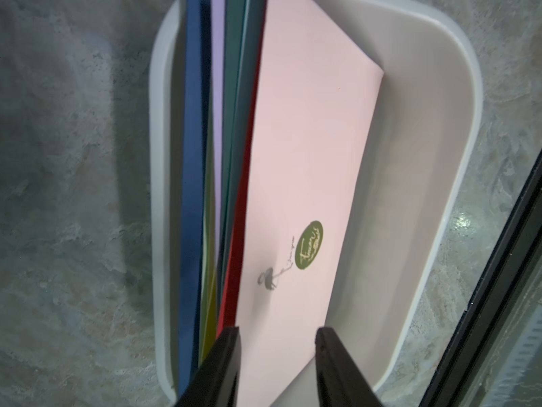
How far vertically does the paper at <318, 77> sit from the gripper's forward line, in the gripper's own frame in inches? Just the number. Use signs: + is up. 3.6
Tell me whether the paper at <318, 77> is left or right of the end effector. right
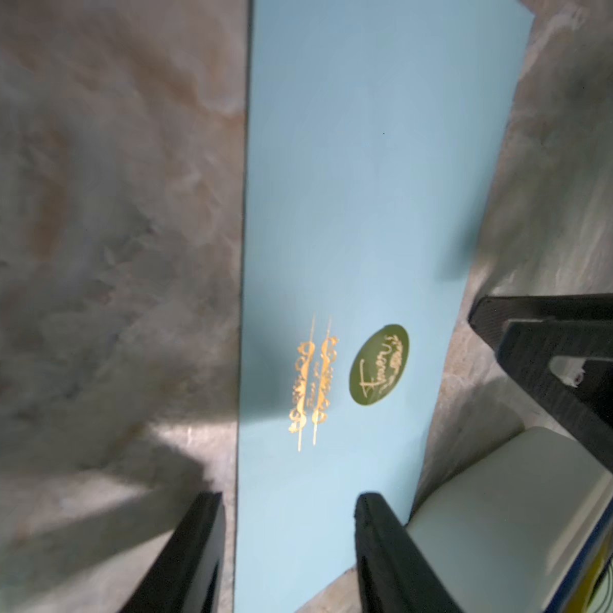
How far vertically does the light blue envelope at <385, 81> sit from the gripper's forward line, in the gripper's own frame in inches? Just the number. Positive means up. 3.8
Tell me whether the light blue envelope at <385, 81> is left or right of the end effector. right
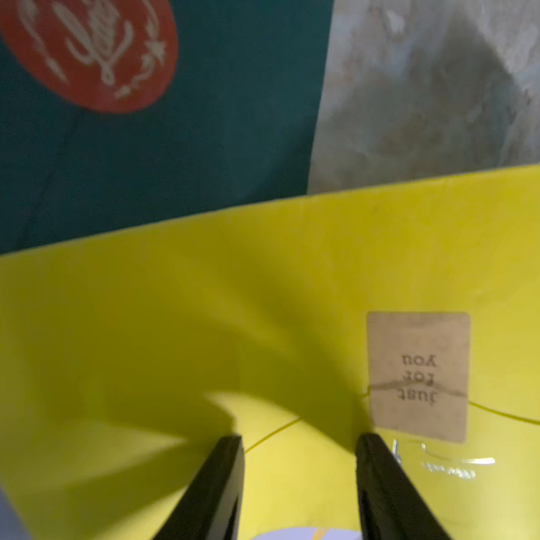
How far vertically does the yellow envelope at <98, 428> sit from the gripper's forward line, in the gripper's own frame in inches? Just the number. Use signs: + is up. 0.6
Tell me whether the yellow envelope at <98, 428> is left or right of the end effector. left
